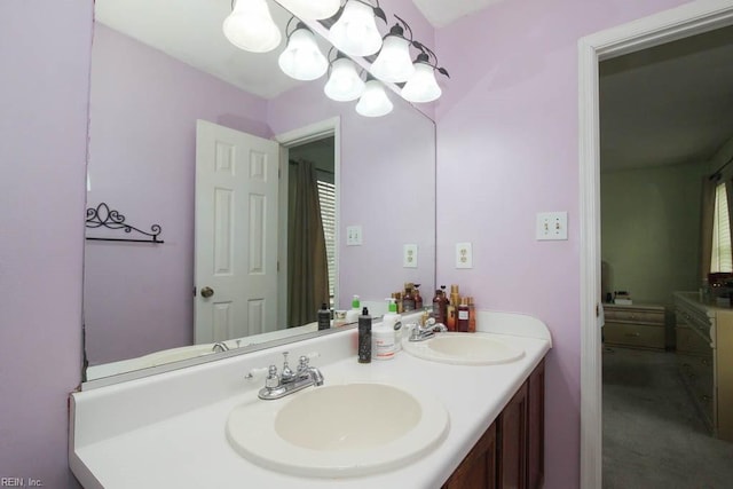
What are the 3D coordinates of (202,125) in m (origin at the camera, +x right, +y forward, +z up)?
(-0.44, 0.92, 0.32)

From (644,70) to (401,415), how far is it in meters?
2.85

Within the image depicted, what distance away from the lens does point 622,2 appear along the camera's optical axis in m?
1.34

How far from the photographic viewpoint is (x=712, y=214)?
3830mm

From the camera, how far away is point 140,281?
0.80 m

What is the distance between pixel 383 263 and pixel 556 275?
73cm

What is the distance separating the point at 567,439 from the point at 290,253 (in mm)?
1328

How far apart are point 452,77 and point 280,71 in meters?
1.00

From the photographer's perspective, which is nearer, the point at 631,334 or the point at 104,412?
the point at 104,412

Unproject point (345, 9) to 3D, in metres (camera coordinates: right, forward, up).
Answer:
(-0.07, 1.18, 0.80)

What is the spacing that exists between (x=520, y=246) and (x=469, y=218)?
0.27m

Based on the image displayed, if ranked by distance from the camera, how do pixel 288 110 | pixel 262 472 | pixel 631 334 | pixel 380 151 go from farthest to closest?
pixel 631 334 > pixel 380 151 > pixel 288 110 > pixel 262 472

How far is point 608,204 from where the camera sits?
4793mm

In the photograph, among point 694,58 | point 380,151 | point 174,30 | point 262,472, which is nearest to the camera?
point 262,472

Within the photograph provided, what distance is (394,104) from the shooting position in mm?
1645

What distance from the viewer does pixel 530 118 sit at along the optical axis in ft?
4.97

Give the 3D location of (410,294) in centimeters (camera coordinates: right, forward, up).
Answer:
(21, 166, -24)

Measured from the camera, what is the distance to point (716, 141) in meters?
3.61

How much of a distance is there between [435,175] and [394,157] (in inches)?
9.9

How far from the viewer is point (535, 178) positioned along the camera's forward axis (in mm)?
1495

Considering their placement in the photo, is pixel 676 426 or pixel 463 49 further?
pixel 676 426

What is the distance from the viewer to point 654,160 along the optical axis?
4289mm

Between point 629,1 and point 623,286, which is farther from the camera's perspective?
point 623,286
